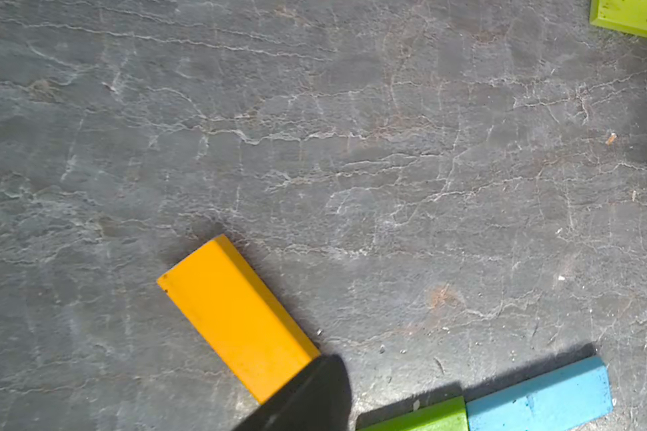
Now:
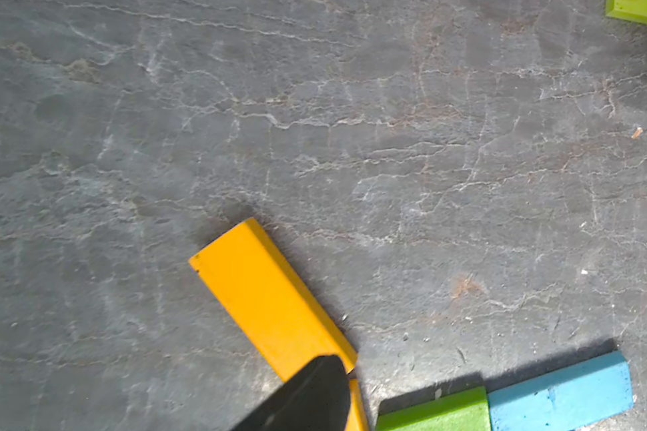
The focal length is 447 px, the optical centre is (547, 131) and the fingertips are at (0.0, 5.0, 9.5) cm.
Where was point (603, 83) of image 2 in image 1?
[576, 90]
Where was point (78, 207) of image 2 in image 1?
[41, 229]
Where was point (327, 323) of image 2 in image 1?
[301, 339]
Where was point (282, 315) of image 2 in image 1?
[254, 332]
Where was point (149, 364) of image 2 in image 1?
[118, 387]
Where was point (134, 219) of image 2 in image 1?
[100, 241]
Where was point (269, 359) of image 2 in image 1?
[242, 377]
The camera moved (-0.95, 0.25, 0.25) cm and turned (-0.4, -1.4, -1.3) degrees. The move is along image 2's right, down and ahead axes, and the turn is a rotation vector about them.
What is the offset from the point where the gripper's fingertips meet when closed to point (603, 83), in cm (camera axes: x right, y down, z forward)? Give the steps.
Match in image 1: (576, 90)
Lens distortion: small
Corrected for the turn = (576, 90) rotated by (0.4, 1.4, 1.3) degrees = (588, 88)
Shift in x = 588 - 603 = -15 px
Pixels from centre = 588 - 547 = 41 px
Depth = (focal length × move right - pixels from centre × move ahead) / shift = (447 × (-0.95) - 41 × 0.25) / (-15) = (-424.65 - 10.25) / (-15) = -434.9 / (-15) = 29.0 cm
Right of the camera ≈ 3.6 cm
Down from the camera ≈ -2.9 cm
From the fingertips = (right, down, depth) - fingertips = (3.6, -2.9, 29.0) - (0.0, 5.0, 9.5) = (3.6, -7.9, 19.5) cm
Between the fingers? no
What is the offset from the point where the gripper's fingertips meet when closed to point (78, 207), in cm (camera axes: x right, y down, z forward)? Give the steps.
Match in image 1: (41, 229)
Lens distortion: small
Corrected for the turn = (41, 229) rotated by (0.4, 1.4, 1.3) degrees = (64, 212)
Shift in x = 64 - 78 = -14 px
Pixels from centre = 64 - 547 = -483 px
Depth = (focal length × move right - pixels from centre × move ahead) / shift = (447 × (-0.95) - (-483) × 0.25) / (-14) = (-424.65 - (-120.75)) / (-14) = -303.9 / (-14) = 21.7 cm
Right of the camera ≈ -22.9 cm
Down from the camera ≈ 3.4 cm
From the fingertips = (right, down, depth) - fingertips = (-22.9, 3.4, 21.7) - (0.0, 5.0, 9.5) = (-22.9, -1.6, 12.2) cm
Between the fingers? no
